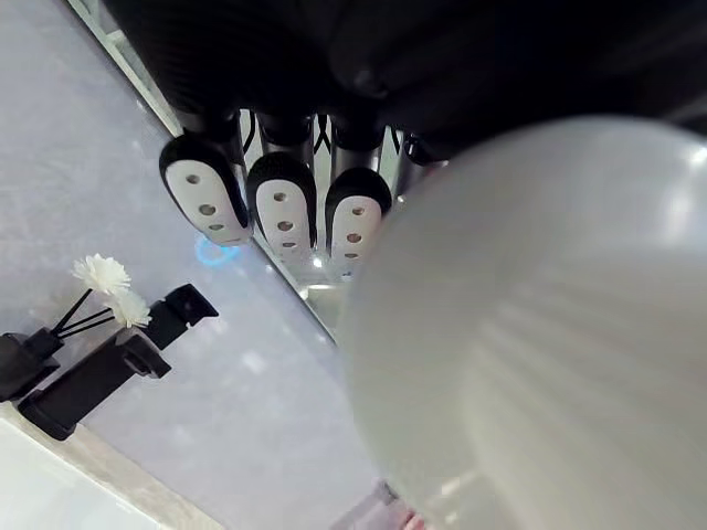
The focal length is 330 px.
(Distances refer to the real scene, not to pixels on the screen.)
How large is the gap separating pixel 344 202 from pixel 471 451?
0.228 feet

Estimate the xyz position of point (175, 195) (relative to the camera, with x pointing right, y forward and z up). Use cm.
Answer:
(-6.0, 10.6, 2.6)

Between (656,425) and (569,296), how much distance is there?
2.2cm

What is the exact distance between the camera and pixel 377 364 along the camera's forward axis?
0.068 m

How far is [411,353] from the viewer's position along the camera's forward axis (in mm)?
64

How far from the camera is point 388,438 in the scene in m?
0.070

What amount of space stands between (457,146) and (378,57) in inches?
0.70

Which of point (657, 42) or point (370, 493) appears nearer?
point (657, 42)

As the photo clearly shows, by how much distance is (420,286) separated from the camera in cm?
6.1

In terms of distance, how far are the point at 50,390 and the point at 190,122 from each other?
0.361 metres

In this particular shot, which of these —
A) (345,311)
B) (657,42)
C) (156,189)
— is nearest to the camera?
(657,42)

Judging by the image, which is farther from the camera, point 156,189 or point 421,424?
point 156,189

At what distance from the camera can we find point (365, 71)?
0.046 m

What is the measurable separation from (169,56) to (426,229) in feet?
0.164

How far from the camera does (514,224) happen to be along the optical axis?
52 mm

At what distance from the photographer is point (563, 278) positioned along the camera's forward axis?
2.00 inches

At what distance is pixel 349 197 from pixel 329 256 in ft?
0.115

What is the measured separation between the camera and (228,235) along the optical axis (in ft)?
0.419

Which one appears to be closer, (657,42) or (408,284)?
(657,42)

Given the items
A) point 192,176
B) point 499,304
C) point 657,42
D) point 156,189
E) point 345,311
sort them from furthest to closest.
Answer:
1. point 156,189
2. point 192,176
3. point 345,311
4. point 499,304
5. point 657,42

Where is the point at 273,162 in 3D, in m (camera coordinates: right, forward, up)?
(-0.027, 0.101, 0.035)

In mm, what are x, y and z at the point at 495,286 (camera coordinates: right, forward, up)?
(22, 55, -2)

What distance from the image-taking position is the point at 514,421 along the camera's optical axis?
0.188ft
